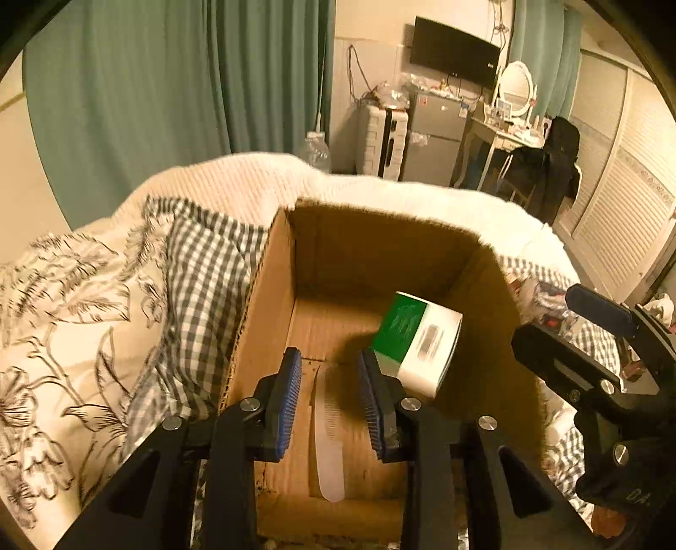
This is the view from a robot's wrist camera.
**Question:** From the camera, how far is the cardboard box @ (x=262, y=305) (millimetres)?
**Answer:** 199

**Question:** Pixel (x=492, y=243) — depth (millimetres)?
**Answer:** 452

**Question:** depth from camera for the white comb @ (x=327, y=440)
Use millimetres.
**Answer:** 238

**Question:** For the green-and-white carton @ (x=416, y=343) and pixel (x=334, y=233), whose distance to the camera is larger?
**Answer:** pixel (x=334, y=233)

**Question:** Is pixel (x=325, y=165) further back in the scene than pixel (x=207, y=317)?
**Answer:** Yes.

